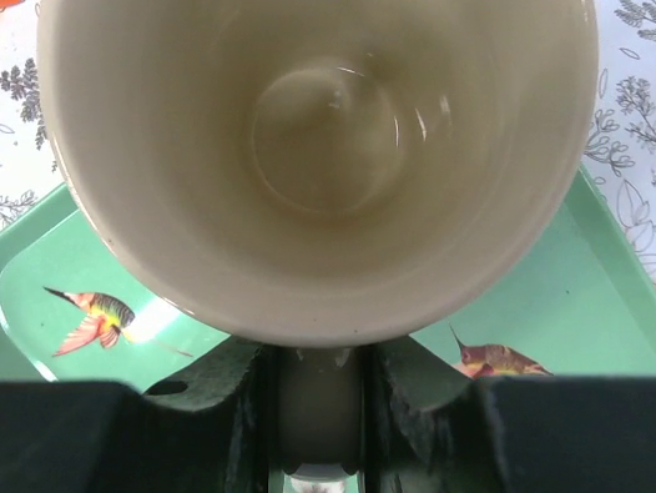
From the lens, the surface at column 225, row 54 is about 4.9in away.
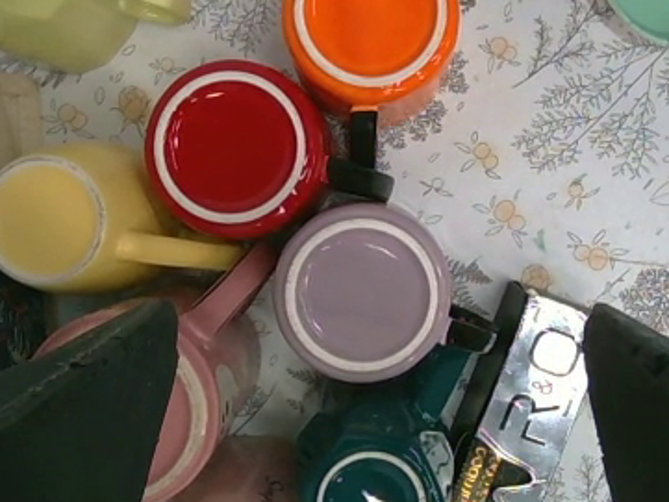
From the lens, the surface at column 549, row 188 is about 16.1in away.
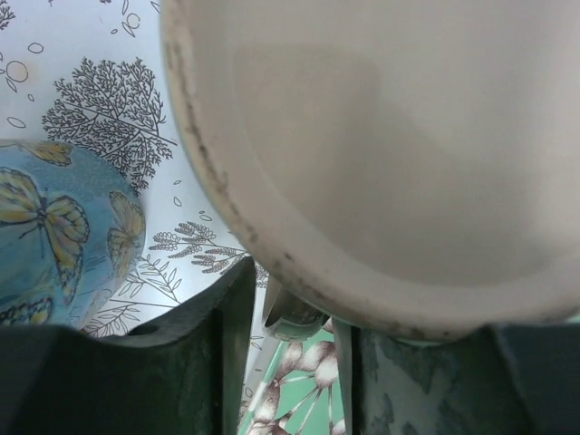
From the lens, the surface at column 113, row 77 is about 6.4in away.
